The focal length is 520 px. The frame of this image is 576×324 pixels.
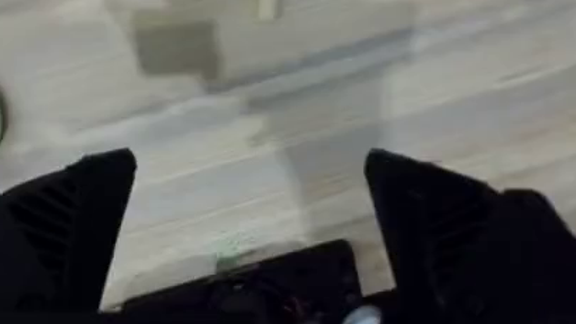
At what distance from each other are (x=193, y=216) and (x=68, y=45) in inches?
6.27

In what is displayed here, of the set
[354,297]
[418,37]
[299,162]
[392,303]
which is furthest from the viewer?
[392,303]

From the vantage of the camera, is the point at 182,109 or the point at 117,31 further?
the point at 182,109

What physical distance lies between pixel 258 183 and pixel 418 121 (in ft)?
0.439

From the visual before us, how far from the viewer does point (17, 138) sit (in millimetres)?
349

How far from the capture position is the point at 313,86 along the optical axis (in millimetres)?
377

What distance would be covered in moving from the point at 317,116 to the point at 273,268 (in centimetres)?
13.4

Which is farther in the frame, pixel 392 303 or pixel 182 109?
pixel 392 303

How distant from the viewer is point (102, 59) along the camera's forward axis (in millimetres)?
338

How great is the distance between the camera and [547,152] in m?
0.446

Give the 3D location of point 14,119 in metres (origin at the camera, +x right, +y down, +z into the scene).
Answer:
(-0.190, -0.029, 0.343)

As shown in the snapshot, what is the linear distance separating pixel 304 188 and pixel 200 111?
105mm

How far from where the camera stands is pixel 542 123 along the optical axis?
0.431m

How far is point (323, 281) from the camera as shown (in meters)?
0.432

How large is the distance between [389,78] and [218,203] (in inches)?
6.36

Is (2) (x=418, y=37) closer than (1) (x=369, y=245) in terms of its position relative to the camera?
Yes

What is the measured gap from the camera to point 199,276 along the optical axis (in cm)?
43.2

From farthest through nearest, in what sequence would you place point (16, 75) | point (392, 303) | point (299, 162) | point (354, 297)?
1. point (392, 303)
2. point (354, 297)
3. point (299, 162)
4. point (16, 75)

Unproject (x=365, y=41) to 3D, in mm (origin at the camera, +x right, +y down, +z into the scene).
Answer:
(55, -87, 370)

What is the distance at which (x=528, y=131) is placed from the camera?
43.3 cm

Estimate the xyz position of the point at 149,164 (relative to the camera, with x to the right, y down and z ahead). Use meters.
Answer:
(-0.103, 0.002, 0.378)

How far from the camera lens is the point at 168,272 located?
1.391ft

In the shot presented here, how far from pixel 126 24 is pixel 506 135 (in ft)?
1.009
